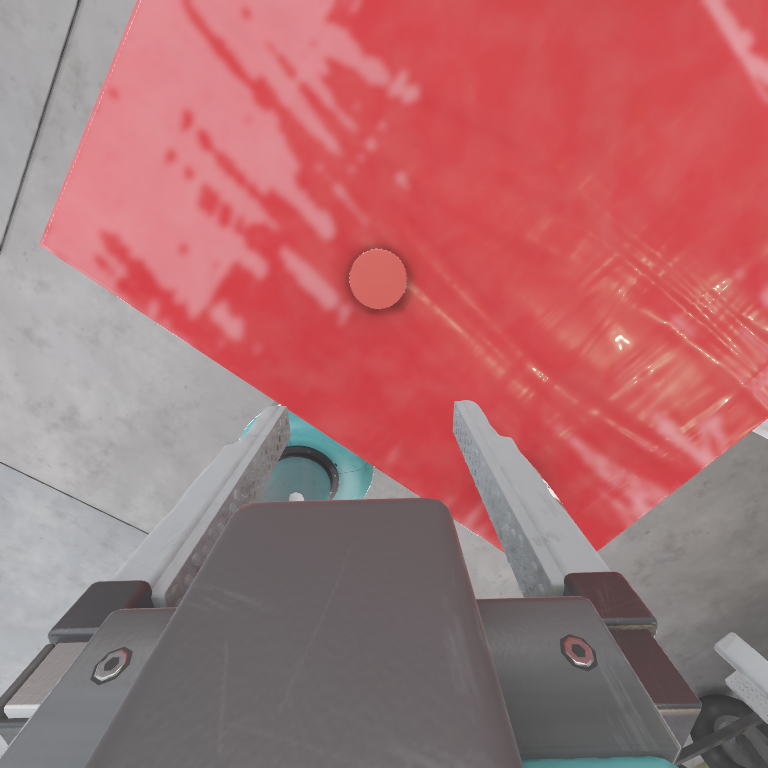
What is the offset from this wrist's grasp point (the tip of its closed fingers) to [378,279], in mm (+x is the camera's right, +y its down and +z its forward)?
(1, -122, 171)

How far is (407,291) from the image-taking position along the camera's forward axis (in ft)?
1.17

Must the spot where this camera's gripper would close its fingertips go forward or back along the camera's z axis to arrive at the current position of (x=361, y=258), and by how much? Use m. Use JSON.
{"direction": "forward", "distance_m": 0.164}

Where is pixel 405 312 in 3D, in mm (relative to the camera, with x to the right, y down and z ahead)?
(23, -77, 364)

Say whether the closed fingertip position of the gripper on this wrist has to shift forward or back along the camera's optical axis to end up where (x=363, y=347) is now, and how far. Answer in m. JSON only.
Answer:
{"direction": "forward", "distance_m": 0.209}

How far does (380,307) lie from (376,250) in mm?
55

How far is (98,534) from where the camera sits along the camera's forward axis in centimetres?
140.7

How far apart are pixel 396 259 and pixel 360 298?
0.05 meters

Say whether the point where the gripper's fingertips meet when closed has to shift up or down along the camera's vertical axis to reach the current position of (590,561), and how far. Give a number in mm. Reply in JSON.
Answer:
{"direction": "down", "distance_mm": 22}

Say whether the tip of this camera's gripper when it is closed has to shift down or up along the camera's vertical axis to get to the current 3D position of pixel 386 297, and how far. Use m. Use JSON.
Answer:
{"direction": "up", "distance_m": 0.105}

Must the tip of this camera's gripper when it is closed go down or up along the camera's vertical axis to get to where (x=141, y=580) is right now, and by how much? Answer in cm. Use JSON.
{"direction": "down", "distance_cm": 2.4}

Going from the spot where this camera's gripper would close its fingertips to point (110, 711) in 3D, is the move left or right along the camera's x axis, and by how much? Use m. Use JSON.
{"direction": "left", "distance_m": 0.029}

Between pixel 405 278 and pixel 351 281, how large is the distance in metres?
0.05

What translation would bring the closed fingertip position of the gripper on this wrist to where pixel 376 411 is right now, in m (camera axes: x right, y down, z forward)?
(-0.003, 0.016, 0.236)

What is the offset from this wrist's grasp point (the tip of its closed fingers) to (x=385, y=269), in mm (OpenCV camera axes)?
(8, -131, 167)

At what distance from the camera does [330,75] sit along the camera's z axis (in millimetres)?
294

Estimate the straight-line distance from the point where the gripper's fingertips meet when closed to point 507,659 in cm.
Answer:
12.4

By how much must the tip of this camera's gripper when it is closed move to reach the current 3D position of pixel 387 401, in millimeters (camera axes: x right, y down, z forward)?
(10, 4, 231)

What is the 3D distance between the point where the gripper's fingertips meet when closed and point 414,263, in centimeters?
23.1

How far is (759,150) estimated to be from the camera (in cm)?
31.4
